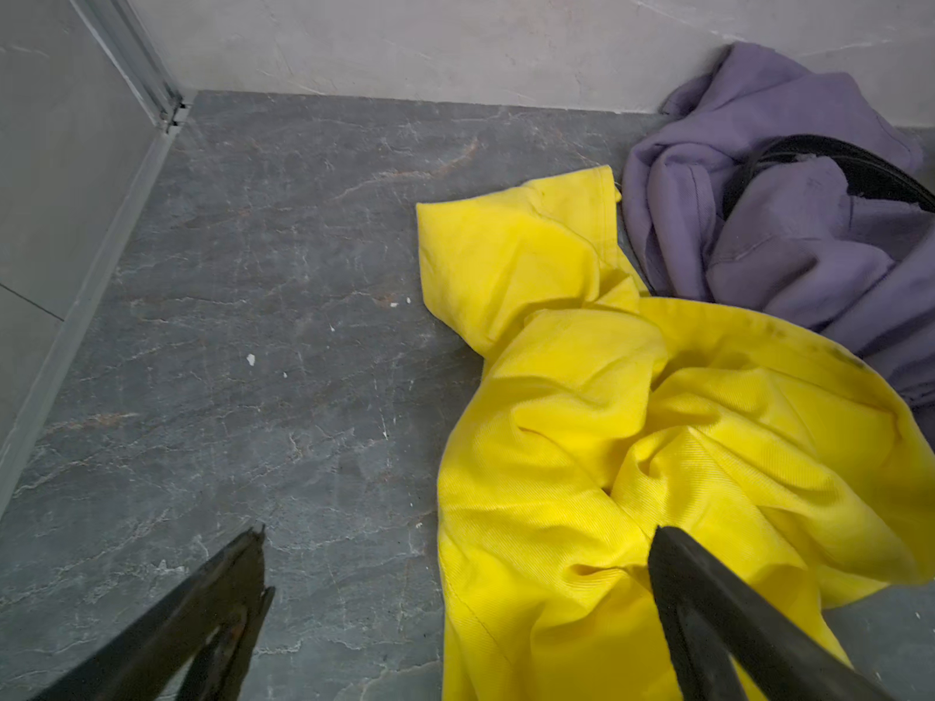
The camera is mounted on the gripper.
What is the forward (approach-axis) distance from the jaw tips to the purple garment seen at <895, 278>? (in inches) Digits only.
7.8
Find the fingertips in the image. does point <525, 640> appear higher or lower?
Lower.
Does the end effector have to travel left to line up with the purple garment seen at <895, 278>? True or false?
False.
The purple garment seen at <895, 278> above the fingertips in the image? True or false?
True.
